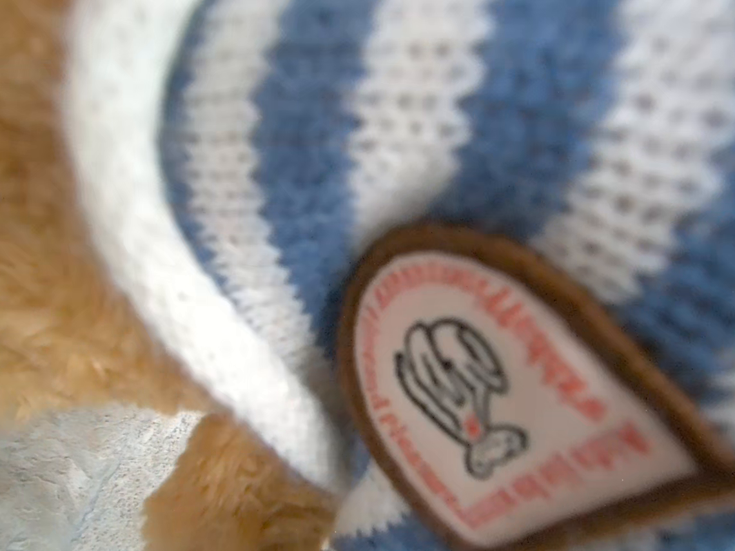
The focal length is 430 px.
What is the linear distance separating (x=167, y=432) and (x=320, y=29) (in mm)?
222

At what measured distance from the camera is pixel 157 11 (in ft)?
0.166

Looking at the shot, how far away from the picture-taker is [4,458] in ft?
0.500

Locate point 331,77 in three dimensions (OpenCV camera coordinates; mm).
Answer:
(-4, -20, 50)

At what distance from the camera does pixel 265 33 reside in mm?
50

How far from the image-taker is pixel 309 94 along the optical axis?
50mm

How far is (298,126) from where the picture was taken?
5.1cm

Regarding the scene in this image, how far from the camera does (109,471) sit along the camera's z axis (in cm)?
18.4

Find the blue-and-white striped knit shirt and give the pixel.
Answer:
(545, 115)

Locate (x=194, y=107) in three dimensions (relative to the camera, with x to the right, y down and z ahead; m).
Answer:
(-0.021, -0.018, 0.052)

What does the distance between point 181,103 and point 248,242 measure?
1.7 cm

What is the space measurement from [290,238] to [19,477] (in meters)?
0.179

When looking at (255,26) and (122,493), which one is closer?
(255,26)

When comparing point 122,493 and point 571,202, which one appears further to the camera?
point 122,493

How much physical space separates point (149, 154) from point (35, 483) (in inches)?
6.93

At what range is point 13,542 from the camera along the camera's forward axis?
0.471 ft

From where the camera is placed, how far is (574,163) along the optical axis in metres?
0.046
